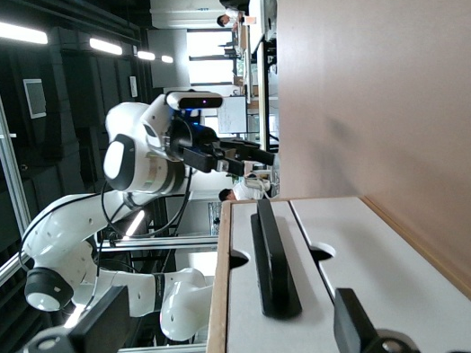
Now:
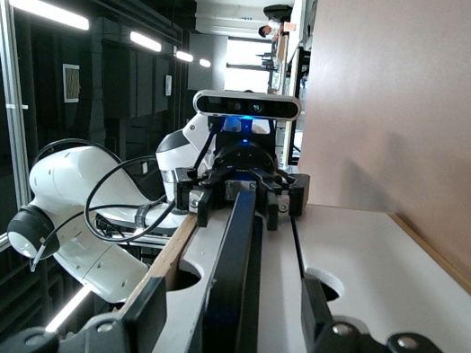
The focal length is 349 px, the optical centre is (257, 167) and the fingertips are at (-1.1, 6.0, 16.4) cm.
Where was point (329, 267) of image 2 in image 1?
[323, 239]
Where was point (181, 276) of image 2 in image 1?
[233, 259]
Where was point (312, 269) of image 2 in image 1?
[313, 242]
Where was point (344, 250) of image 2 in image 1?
[329, 226]
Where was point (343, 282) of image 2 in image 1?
[334, 248]
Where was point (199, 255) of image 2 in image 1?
[241, 245]
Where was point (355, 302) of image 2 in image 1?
[344, 259]
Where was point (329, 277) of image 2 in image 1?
[324, 246]
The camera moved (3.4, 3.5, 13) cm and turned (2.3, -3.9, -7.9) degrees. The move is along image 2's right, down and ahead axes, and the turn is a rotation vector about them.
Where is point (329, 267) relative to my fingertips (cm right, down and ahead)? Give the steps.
Match in image 1: (323, 239)
Lens distortion: small
Corrected for the turn = (323, 239) rotated by (-2.3, 3.9, 7.9) degrees = (337, 265)
Shift in x = 337 − 329 = 8 px, too small to triangulate
Depth ≈ 22.9 cm
Right of the camera = (x − centre x) × depth ÷ focal length = (329 − 257) × 22.9 ÷ 349 = 4.7 cm
Down from the camera = (y − centre y) × depth ÷ focal length = (267 − 167) × 22.9 ÷ 349 = 6.6 cm
From the fingertips = (right, down, depth) − fingertips = (4.7, 6.6, 22.9) − (-1.1, 6.0, 16.4) = (5.8, 0.6, 6.5) cm
Between the fingers? no
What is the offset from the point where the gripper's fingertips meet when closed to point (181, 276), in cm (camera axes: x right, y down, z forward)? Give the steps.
Match in image 1: (233, 259)
Lens distortion: small
Corrected for the turn = (233, 259) rotated by (-2.3, 3.9, 7.9) degrees = (243, 271)
Shift in x = 243 − 181 = 62 px
Pixels from centre = 243 − 257 = -14 px
Depth = (focal length × move right − pixels from centre × move ahead) ÷ shift = (349 × 3.4 − (-14) × 13) ÷ 62 = (1186.6 − (-182)) ÷ 62 = 1368.6 ÷ 62 = 22.1 cm
Right of the camera = (x − centre x) × depth ÷ focal length = (181 − 257) × 22.1 ÷ 349 = -4.8 cm
Down from the camera = (y − centre y) × depth ÷ focal length = (276 − 167) × 22.1 ÷ 349 = 6.9 cm
From the fingertips = (right, down, depth) − fingertips = (-4.8, 6.9, 22.1) − (-1.1, 6.0, 16.4) = (-3.7, 0.9, 5.7) cm
Between the fingers? no
